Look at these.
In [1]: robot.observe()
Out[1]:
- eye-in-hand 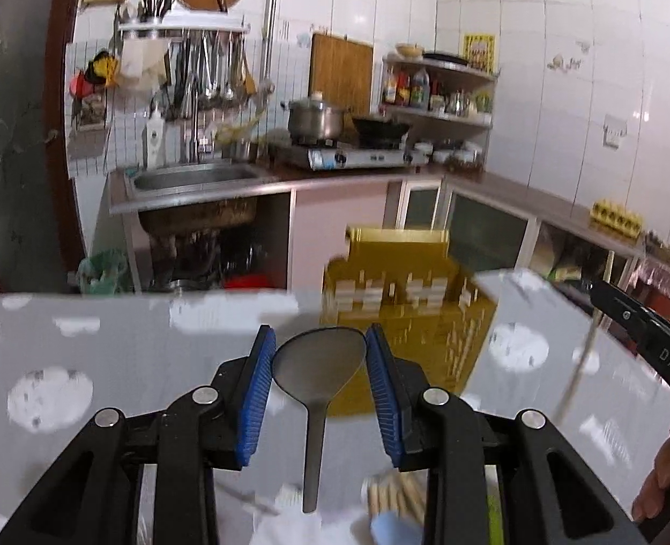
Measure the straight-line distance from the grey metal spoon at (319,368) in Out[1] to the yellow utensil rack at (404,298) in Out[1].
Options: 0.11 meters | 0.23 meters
0.23 meters
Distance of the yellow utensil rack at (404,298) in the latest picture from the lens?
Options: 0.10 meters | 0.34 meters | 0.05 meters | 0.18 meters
0.34 meters
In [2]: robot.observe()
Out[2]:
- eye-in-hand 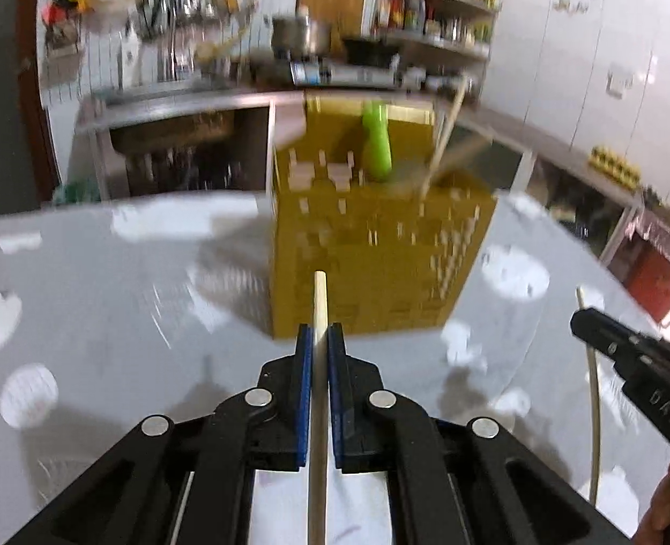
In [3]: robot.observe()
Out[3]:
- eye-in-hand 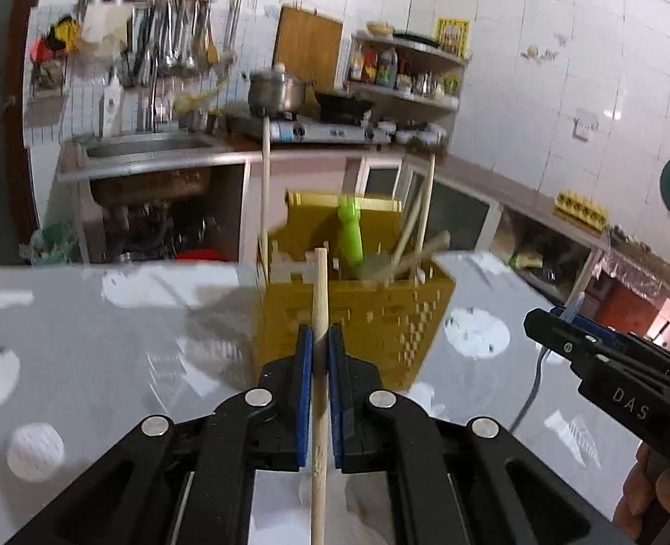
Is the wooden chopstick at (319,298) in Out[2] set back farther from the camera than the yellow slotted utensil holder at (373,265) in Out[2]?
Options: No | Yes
No
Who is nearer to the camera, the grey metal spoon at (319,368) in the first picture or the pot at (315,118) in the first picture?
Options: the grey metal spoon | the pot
the grey metal spoon
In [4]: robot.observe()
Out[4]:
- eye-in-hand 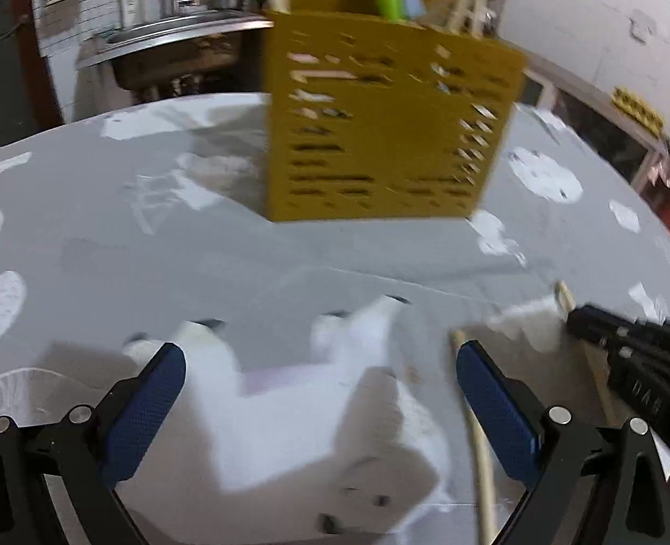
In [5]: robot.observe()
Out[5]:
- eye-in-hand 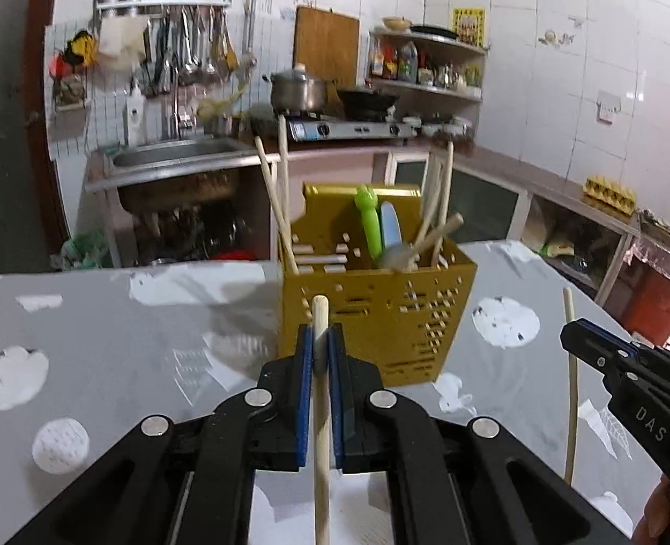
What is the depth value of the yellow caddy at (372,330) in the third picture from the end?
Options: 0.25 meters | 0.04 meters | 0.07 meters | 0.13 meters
0.25 meters
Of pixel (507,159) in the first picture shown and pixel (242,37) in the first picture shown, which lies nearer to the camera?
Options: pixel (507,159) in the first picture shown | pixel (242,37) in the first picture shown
pixel (242,37) in the first picture shown
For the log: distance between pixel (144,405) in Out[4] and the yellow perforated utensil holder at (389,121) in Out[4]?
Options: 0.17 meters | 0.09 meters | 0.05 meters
0.17 meters
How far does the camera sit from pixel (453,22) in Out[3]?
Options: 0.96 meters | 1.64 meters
1.64 meters
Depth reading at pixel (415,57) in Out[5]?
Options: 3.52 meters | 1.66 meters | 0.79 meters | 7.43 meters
1.66 meters
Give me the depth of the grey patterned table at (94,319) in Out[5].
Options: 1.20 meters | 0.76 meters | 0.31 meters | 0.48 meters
0.31 meters
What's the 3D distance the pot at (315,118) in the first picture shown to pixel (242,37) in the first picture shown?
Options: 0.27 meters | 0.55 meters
0.55 meters
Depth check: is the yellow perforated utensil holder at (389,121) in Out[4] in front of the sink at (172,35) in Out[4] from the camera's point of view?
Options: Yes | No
Yes
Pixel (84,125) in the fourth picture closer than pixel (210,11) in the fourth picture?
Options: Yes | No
Yes
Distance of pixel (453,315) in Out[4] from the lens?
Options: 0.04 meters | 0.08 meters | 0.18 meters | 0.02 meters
0.18 meters
